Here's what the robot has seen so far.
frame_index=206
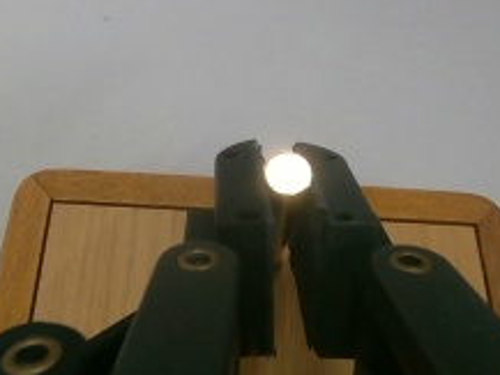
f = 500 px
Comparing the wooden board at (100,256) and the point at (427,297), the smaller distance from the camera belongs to the point at (427,297).
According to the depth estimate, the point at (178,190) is 15 cm from the camera.
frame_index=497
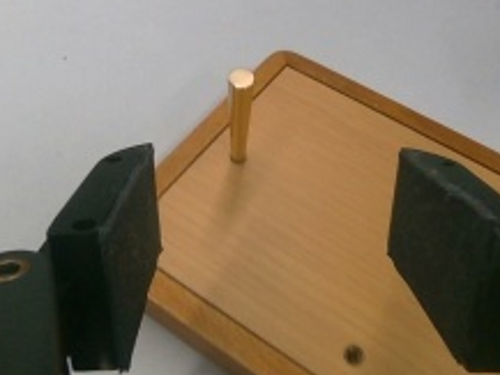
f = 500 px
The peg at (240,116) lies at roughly 16 cm from the camera.
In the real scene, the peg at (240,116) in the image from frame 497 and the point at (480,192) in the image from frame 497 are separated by 9 cm, point to point.
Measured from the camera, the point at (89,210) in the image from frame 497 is 8 cm away.
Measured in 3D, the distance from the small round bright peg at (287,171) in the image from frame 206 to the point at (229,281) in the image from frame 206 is 4 cm.
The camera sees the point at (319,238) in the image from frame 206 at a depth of 9 cm.
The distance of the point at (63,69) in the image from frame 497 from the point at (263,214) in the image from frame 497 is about 13 cm.
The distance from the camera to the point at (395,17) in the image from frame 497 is 27 cm.
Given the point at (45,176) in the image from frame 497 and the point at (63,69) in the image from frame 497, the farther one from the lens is the point at (63,69) in the image from frame 497.
